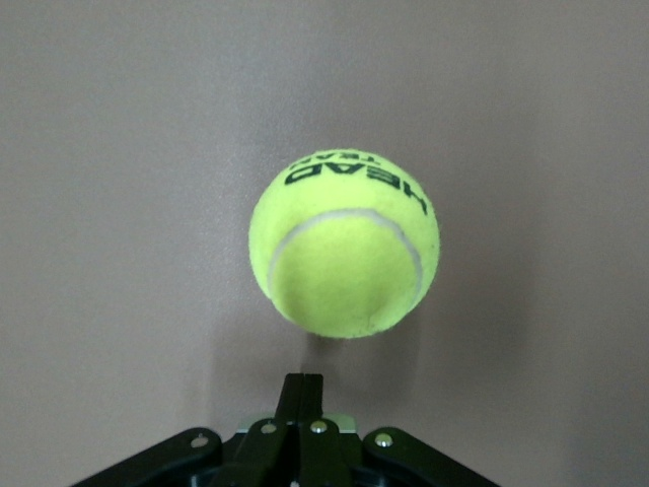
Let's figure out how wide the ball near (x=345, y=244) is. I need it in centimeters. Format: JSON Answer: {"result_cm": 6.2}
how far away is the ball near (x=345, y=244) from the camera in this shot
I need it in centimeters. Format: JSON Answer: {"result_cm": 11.3}
